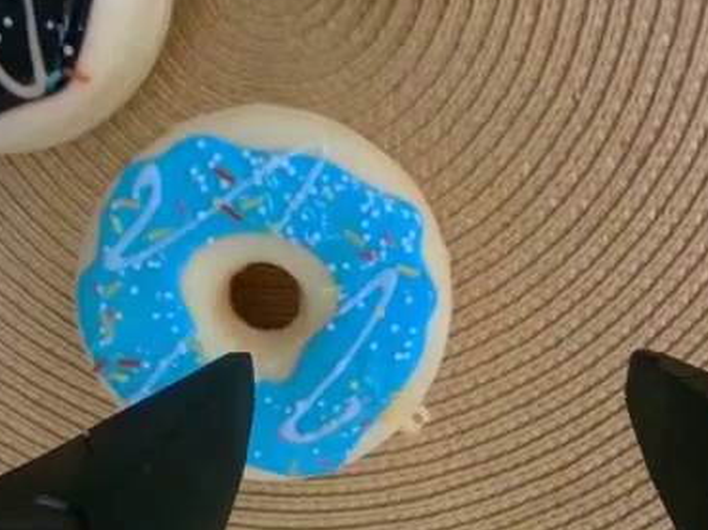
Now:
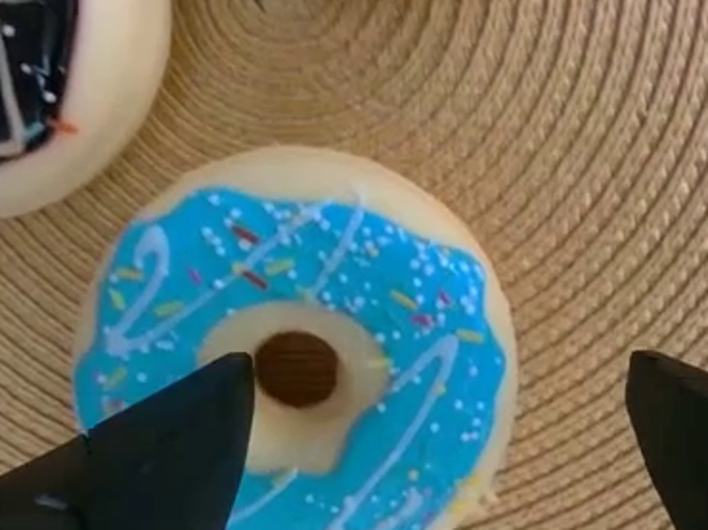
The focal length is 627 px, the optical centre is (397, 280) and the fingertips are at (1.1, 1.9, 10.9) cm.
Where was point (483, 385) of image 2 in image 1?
[416, 313]
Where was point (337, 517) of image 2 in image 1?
[290, 417]
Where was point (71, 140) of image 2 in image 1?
[84, 88]
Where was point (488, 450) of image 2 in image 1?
[419, 369]
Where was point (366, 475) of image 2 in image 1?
[315, 383]
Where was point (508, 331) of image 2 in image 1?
[442, 271]
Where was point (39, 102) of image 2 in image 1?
[59, 54]
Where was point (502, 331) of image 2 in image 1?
[436, 270]
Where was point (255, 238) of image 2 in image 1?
[233, 179]
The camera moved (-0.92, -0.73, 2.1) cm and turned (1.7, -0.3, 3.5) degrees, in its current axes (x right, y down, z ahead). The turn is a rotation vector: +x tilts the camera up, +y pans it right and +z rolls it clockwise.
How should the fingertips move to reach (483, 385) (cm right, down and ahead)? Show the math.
Match in image 1: (416, 313)
Lens distortion: small
Corrected for the turn = (416, 313) rotated by (-1.7, 0.3, -3.5) degrees = (422, 330)
Parallax in x = 422 - 483 = -61 px
Pixels from centre = 422 - 397 = 25 px
Depth = (focal length * move right - pixels from centre * move ahead) / parallax = (627 * (-0.92) - 25 * 2.1) / (-61) = (-576.84 - 52.5) / (-61) = -629.34 / (-61) = 10.3 cm
Right of the camera = (x - centre x) * depth / focal length = (483 - 397) * 10.3 / 627 = 1.4 cm
Down from the camera = (y - centre y) * depth / focal length = (385 - 280) * 10.3 / 627 = 1.7 cm
Offset = (right, down, depth) - fingertips = (1.4, 1.7, 10.3) - (1.1, 1.9, 10.9) = (0.3, -0.2, -0.6) cm
Would the fingertips close on that exact spot? yes
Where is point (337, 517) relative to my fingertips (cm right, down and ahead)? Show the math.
Match in image 1: (290, 417)
Lens distortion: small
Corrected for the turn = (290, 417) rotated by (-1.7, 0.3, -3.5) degrees = (302, 443)
Parallax in y = 443 - 517 = -74 px
Pixels from centre = 443 - 280 = 163 px
Depth = (focal length * move down - pixels from centre * move ahead) / parallax = (627 * (-0.73) - 163 * 2.1) / (-74) = (-457.71 - 342.3) / (-74) = -800.01 / (-74) = 10.8 cm
Right of the camera = (x - centre x) * depth / focal length = (337 - 397) * 10.8 / 627 = -1.0 cm
Down from the camera = (y - centre y) * depth / focal length = (517 - 280) * 10.8 / 627 = 4.1 cm
Offset = (right, down, depth) - fingertips = (-1.0, 4.1, 10.8) - (1.1, 1.9, 10.9) = (-2.1, 2.2, -0.1) cm
Would the fingertips close on that exact spot? no
